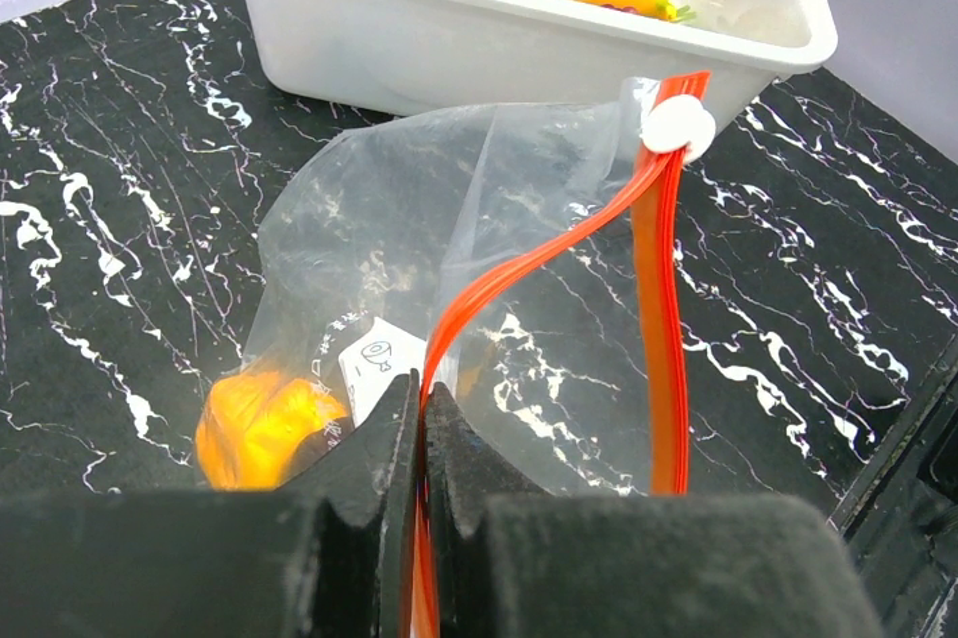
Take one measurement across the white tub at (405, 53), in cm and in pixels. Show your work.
Physical size: about 38.8 cm
Edges: (262, 60), (825, 60)
Size in pixels = 825 - 262 = 563 px
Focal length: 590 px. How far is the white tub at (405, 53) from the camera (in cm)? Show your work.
Distance = focal length * physical size / size in pixels = 590 * 38.8 / 563 = 40.7 cm
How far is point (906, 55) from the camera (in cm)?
58.3
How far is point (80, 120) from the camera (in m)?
0.440
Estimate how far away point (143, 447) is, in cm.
34.5
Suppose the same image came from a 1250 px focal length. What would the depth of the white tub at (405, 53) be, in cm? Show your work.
Distance = focal length * physical size / size in pixels = 1250 * 38.8 / 563 = 86.1 cm
